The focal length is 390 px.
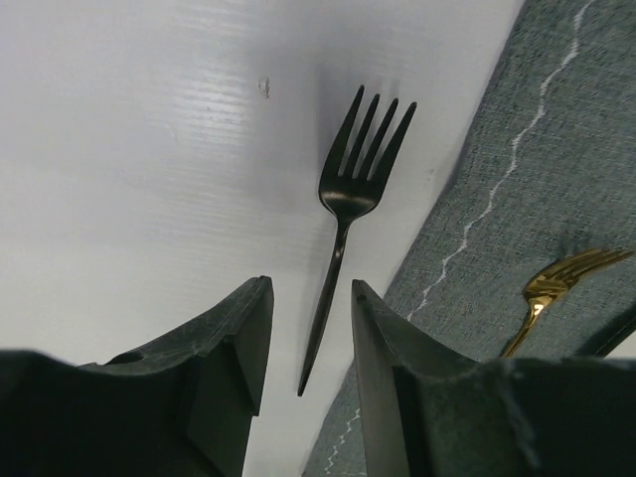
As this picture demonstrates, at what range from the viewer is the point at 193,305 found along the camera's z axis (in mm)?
211

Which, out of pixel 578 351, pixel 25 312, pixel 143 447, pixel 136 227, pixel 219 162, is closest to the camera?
pixel 143 447

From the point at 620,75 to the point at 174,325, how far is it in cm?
23.3

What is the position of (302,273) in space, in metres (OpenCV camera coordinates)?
(-0.010, 0.016, 0.195)

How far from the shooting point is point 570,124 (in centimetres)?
14.4

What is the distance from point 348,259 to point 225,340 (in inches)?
4.30

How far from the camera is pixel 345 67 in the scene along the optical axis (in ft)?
0.430

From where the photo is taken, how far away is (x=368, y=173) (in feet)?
0.506

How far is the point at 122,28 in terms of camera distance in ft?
0.403

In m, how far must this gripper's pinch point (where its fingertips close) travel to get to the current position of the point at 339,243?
0.034

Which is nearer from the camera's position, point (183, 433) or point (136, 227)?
point (183, 433)

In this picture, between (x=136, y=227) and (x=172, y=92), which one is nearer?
(x=172, y=92)

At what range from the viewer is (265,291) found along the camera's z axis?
132 mm

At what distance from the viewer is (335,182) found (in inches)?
6.13

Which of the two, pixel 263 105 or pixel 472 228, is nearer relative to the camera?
pixel 263 105

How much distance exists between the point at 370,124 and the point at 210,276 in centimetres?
11.0

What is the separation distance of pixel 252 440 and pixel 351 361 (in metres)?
0.143

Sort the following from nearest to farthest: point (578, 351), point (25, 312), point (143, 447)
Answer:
point (143, 447) → point (25, 312) → point (578, 351)

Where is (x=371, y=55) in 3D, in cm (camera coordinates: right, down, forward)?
(1.6, -6.2, 12.9)

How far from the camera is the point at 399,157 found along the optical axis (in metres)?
0.153

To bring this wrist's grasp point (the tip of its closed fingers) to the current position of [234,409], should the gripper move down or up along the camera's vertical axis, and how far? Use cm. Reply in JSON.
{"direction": "down", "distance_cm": 2.3}

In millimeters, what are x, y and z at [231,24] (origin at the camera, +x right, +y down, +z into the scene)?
(-29, -69, 122)

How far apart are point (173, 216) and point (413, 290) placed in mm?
123

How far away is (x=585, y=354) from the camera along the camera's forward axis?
237 millimetres

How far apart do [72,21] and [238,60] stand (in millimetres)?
52

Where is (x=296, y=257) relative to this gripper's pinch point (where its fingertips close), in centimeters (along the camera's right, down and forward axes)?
(-0.8, -0.9, 3.9)

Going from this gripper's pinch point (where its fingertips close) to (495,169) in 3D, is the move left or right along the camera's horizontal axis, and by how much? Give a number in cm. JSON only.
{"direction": "right", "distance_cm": 7.4}
